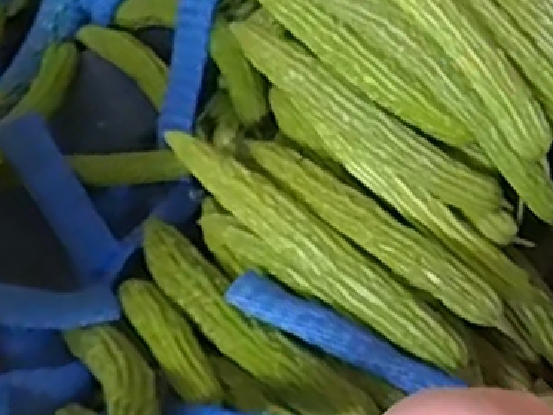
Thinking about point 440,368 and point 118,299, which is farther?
point 118,299

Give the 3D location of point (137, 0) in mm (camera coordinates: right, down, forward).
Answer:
(-173, -264, 1128)

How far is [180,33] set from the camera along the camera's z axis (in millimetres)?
1060

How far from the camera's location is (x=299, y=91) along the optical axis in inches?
32.88

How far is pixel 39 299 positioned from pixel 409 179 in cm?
38.9

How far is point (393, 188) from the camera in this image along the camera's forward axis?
83.8 centimetres

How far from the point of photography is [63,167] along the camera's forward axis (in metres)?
1.061

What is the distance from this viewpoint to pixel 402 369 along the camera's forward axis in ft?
2.551

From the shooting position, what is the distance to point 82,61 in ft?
3.853

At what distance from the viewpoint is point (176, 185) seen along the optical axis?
104.8 cm

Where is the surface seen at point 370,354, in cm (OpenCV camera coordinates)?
(8.8, 13.4, 79.1)

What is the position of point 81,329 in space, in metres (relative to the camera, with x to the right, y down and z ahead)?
(-0.191, 0.121, 0.905)

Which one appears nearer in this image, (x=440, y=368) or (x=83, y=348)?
(x=440, y=368)

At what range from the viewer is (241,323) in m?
0.834

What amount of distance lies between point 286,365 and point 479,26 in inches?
13.92

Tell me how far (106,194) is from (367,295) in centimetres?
39.1

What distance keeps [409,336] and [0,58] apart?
2.337 ft

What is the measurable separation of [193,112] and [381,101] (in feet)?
1.009

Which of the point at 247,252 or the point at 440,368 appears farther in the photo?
the point at 247,252

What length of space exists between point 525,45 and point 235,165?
299 millimetres

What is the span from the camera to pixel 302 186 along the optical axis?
2.764 feet
